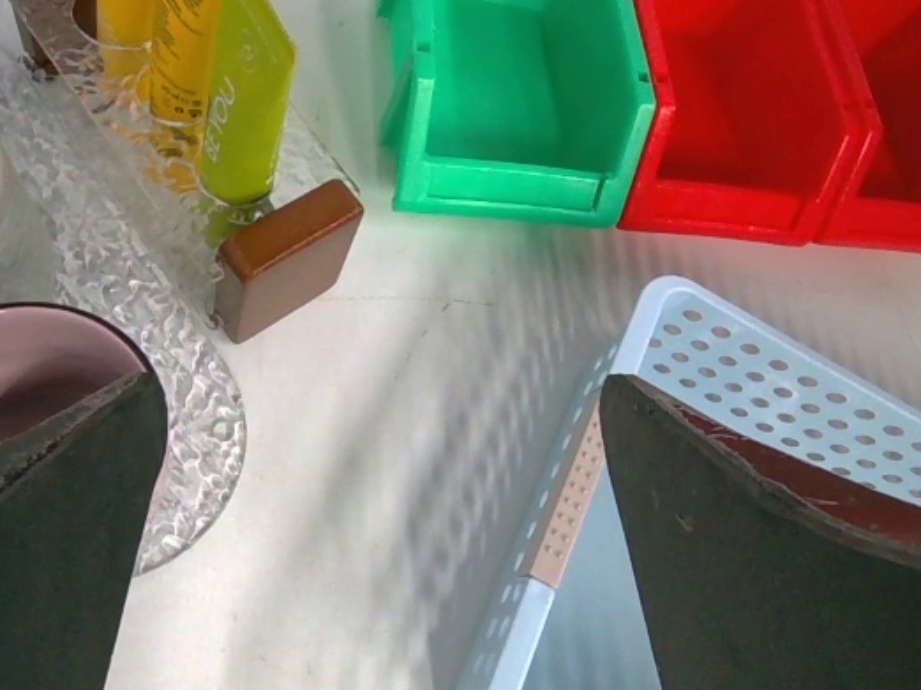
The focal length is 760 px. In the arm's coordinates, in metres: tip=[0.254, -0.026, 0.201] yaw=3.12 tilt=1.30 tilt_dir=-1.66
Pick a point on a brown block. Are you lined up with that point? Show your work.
Brown block: at (281, 260)
Spot straight below the gripper: (287, 527)
Gap right in the image ≈ -0.014 m
Gap up in the image ≈ 0.089 m
Image right, in the arm's axes = (cos(yaw), sin(yaw)) = (cos(3.12), sin(3.12)) = (-1.000, 0.022)
Image up, in the arm's axes = (-sin(yaw), cos(yaw)) = (-0.022, -1.000)
Move = gap right · image right + gap up · image up = -0.014 · (-1.000, 0.022) + 0.089 · (-0.022, -1.000) = (0.012, -0.089) m
New position = tip + move = (0.254, -0.026) + (0.012, -0.089) = (0.266, -0.115) m
Length of the move = √(0.012² + (-0.089)²) = 0.090 m
Lined up (within 0.02 m)? 0.090 ≥ 0.02, so no
